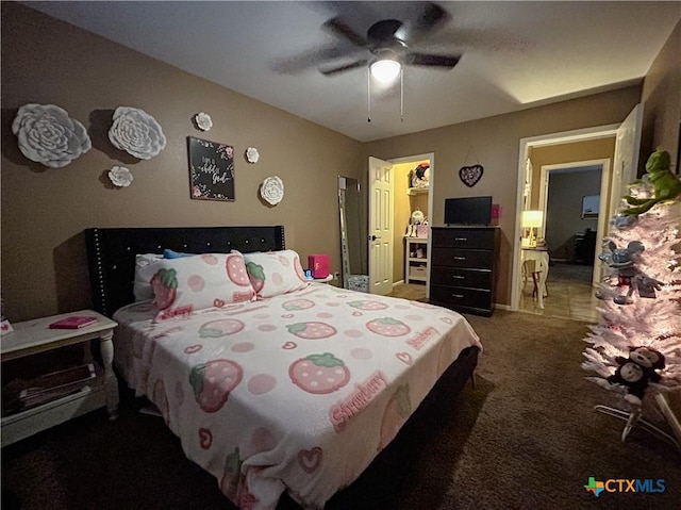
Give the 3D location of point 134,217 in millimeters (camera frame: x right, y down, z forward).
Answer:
(-1615, -292, 2232)

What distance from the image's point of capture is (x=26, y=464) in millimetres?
1413

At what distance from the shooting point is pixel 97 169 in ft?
6.68

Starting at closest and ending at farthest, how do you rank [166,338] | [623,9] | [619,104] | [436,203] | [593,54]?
[166,338] → [623,9] → [593,54] → [619,104] → [436,203]

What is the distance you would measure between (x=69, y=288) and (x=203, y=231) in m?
0.99

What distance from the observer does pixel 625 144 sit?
2.66m

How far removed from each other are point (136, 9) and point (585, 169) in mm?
9564

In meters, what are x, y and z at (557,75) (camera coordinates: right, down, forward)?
(1.98, -1.64, 2.60)

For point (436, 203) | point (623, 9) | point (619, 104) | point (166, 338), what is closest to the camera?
point (166, 338)

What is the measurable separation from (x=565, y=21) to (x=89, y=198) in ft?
11.4

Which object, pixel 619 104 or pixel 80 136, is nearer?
pixel 80 136

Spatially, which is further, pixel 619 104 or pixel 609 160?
pixel 609 160

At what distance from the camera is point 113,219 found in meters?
2.12

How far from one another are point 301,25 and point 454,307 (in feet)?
11.3

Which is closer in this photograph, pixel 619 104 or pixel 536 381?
pixel 536 381

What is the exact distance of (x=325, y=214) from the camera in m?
4.00

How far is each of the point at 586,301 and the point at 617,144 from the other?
2298mm

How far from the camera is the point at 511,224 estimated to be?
3.65 metres

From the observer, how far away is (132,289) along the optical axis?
215cm

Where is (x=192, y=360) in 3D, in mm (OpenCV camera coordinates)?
(-662, 470, 1269)

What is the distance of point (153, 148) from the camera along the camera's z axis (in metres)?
2.26

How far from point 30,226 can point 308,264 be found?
2503 millimetres

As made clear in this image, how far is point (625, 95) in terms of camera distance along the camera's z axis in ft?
9.43
